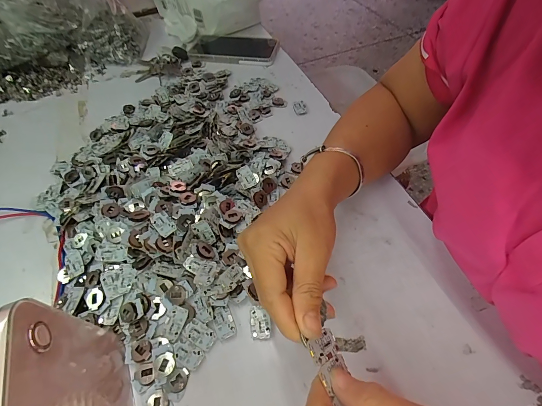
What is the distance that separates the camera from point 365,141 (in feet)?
1.012

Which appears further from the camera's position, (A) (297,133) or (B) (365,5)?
(B) (365,5)

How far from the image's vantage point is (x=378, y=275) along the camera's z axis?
0.958 feet

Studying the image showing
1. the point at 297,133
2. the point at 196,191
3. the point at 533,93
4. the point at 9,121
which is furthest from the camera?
the point at 9,121

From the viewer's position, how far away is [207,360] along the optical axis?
256 mm

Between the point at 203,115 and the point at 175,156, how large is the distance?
0.084m

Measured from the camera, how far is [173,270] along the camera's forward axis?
0.290m

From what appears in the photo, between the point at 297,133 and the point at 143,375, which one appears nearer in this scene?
the point at 143,375

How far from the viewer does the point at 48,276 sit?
1.026 ft

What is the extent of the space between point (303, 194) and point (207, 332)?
0.155 metres

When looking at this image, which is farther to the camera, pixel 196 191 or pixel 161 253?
pixel 196 191

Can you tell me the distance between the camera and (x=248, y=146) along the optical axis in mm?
386

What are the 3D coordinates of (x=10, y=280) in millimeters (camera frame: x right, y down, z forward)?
(-284, 85, 316)

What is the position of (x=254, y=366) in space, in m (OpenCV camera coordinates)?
(-0.014, 0.143, 0.254)

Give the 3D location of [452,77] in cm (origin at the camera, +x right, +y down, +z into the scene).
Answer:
(15.4, -10.7, 24.5)

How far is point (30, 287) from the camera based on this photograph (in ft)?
1.012

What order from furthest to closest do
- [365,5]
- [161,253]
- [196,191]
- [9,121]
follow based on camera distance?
[365,5]
[9,121]
[196,191]
[161,253]

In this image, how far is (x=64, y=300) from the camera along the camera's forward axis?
0.939 feet

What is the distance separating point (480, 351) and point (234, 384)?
0.214 meters

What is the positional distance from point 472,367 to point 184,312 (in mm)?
258

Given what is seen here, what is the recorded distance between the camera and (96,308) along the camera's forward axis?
279 millimetres

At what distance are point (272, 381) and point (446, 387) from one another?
0.144m

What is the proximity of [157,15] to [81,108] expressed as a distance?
0.391 meters
